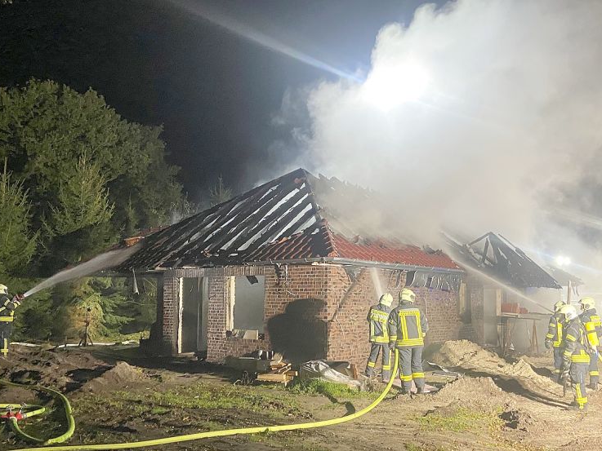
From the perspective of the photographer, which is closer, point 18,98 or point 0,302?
point 0,302

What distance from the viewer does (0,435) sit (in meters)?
6.64

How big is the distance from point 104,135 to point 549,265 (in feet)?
79.9

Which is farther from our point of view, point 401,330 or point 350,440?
point 401,330

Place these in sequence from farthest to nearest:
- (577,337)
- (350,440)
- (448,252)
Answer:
(448,252) → (577,337) → (350,440)

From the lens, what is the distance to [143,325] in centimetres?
2584

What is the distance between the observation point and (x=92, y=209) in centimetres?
2349

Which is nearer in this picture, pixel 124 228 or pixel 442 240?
pixel 442 240

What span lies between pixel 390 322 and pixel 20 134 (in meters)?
23.0

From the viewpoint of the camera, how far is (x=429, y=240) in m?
15.7

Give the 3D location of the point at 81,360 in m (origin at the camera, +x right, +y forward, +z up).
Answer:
(-4.63, 11.67, -2.87)

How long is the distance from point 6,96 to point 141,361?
18.5 meters

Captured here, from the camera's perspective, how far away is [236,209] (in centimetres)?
1554

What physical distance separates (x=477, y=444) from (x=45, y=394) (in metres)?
6.79

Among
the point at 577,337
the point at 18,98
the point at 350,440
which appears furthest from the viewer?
the point at 18,98

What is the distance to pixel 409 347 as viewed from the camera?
916 cm

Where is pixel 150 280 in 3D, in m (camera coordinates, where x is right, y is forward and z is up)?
(-7.65, 28.04, -2.84)

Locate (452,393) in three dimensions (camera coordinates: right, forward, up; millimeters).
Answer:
(2552, 9055, -2840)

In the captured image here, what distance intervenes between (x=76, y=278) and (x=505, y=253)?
13506 millimetres

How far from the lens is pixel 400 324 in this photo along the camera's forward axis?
9248 millimetres

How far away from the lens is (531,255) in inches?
995

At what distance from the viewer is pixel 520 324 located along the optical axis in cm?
1752

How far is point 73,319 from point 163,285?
358 inches
